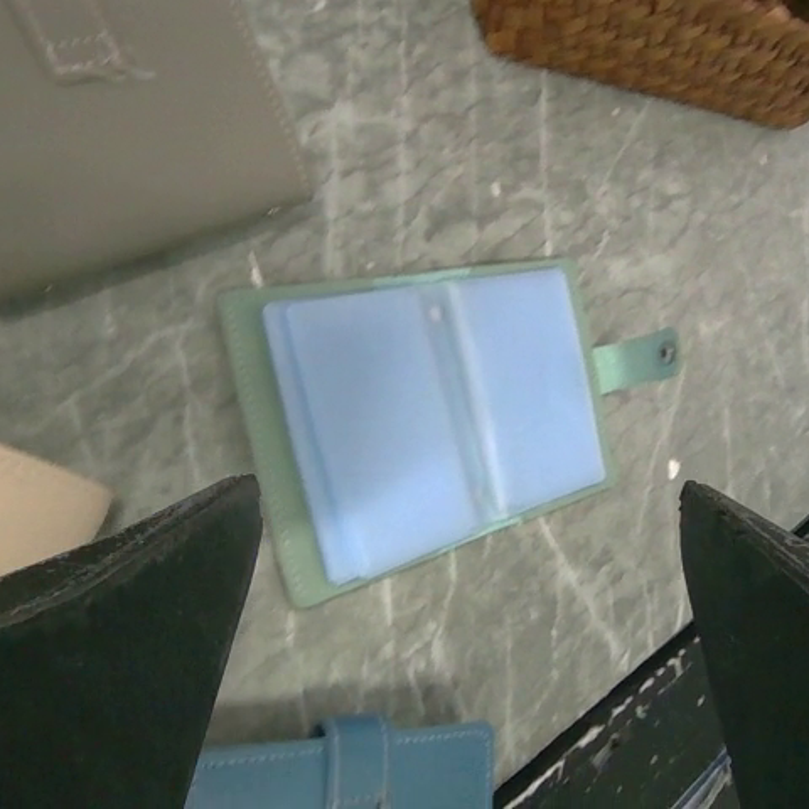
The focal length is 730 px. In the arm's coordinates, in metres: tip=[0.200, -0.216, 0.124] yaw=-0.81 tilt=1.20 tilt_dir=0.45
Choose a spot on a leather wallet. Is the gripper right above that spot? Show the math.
Leather wallet: pixel (90, 135)
Spot straight below the gripper: (261, 516)
Gap right in the picture ≈ -0.066 m
Gap up in the picture ≈ 0.097 m
Picture right, in the arm's axes = (cos(yaw), sin(yaw)) = (cos(-0.81), sin(-0.81)) = (0.689, -0.724)
Picture up, in the arm's axes = (-sin(yaw), cos(yaw)) = (0.724, 0.689)
Move = gap right × picture right + gap up × picture up = -0.066 × (0.689, -0.724) + 0.097 × (0.724, 0.689) = (0.025, 0.115) m
Goal = tip + move = (0.200, -0.216) + (0.025, 0.115) = (0.225, -0.101) m
Distance to move = √(0.025² + 0.115²) = 0.118 m
Lined up (within 0.02 m)? 0.118 ≥ 0.02, so no
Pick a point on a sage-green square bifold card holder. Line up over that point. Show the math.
Sage-green square bifold card holder: pixel (422, 380)
Spot straight below the gripper: (261, 516)
Gap right in the picture ≈ 0.052 m
Gap up in the picture ≈ 0.052 m
Picture right, in the arm's axes = (cos(yaw), sin(yaw)) = (cos(-0.81), sin(-0.81)) = (0.689, -0.724)
Picture up, in the arm's axes = (-sin(yaw), cos(yaw)) = (0.724, 0.689)
Move = gap right × picture right + gap up × picture up = 0.052 × (0.689, -0.724) + 0.052 × (0.724, 0.689) = (0.073, -0.002) m
Goal = tip + move = (0.200, -0.216) + (0.073, -0.002) = (0.273, -0.218) m
Distance to move = √(0.073² + (-0.002)²) = 0.073 m
Lined up before moving (within 0.02 m)? 0.073 ≥ 0.02, so no
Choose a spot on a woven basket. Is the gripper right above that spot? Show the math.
Woven basket: pixel (764, 59)
Spot straight below the gripper: (261, 516)
Gap right in the picture ≈ 0.209 m
Gap up in the picture ≈ 0.229 m
Picture right, in the arm's axes = (cos(yaw), sin(yaw)) = (cos(-0.81), sin(-0.81)) = (0.689, -0.724)
Picture up, in the arm's axes = (-sin(yaw), cos(yaw)) = (0.724, 0.689)
Move = gap right × picture right + gap up × picture up = 0.209 × (0.689, -0.724) + 0.229 × (0.724, 0.689) = (0.310, 0.006) m
Goal = tip + move = (0.200, -0.216) + (0.310, 0.006) = (0.510, -0.210) m
Distance to move = √(0.310² + 0.006²) = 0.310 m
Lined up (within 0.02 m)? 0.310 ≥ 0.02, so no
